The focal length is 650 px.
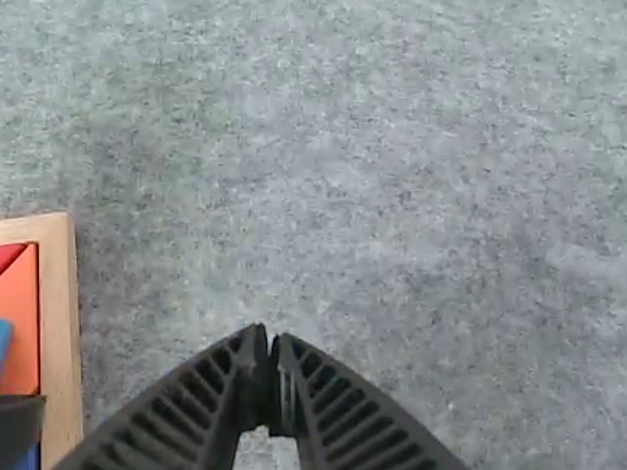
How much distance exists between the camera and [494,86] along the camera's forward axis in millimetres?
266

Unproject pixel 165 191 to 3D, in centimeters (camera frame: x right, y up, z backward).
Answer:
(-5.4, 1.6, -23.7)

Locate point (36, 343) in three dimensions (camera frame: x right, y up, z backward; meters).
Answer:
(-0.085, -0.033, -0.201)

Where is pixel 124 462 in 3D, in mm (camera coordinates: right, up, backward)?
(-26, -31, -90)

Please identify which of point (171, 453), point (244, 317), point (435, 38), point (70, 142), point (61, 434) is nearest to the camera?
point (171, 453)

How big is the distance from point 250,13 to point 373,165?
0.090 meters

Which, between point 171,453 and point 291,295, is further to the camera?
point 291,295

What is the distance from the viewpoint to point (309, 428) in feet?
0.333

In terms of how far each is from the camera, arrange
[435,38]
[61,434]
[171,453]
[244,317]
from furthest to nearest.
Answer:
[435,38]
[244,317]
[61,434]
[171,453]

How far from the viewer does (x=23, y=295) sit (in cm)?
20.8

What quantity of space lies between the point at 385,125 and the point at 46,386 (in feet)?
0.496

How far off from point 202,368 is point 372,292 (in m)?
0.111

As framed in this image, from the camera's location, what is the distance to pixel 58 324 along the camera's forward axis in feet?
0.670

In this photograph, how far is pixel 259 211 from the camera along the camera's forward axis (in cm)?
23.4

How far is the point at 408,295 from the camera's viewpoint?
0.725ft

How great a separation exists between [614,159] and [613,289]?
56 millimetres

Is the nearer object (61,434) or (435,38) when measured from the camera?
(61,434)

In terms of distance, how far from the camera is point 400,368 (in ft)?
0.687

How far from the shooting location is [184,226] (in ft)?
0.757

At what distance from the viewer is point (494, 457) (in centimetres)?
19.7

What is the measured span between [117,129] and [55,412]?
0.109 meters

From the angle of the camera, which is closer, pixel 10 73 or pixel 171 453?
pixel 171 453

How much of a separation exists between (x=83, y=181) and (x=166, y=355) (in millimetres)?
74
